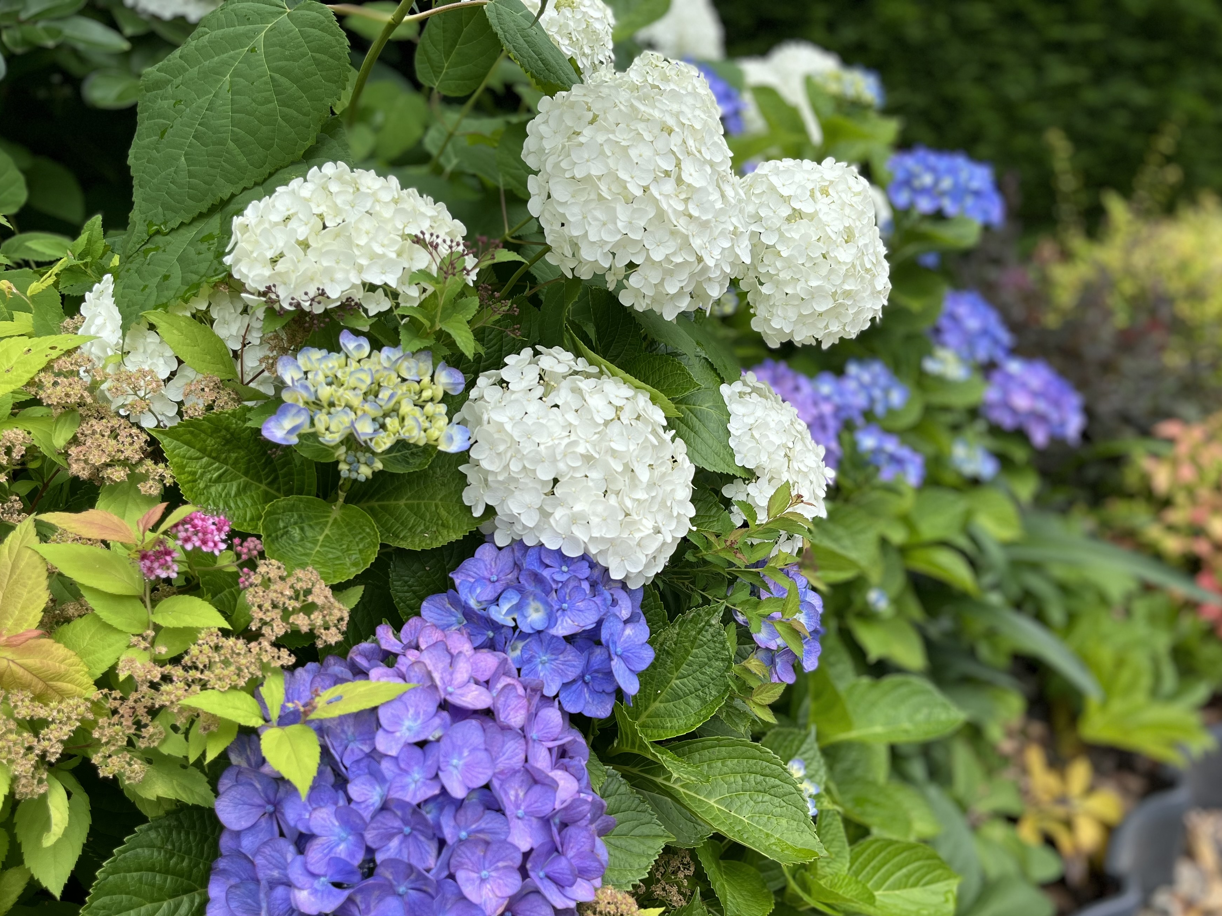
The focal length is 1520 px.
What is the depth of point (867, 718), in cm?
111.5
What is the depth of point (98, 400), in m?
0.83
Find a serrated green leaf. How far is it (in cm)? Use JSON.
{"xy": [160, 899], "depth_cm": 74.7}
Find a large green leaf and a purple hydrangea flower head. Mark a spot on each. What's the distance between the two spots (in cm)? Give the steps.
Large green leaf: at (738, 795), depth ≈ 83.5 cm
Purple hydrangea flower head: at (945, 186), depth ≈ 143.9 cm
Difference across the image ≈ 52.7 cm
Depth difference = 143.9 - 83.5 = 60.4 cm
Straight-line distance = √(difference across the image² + depth difference²) = √(52.7² + 60.4²) = 80.2 cm
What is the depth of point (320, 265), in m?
0.80
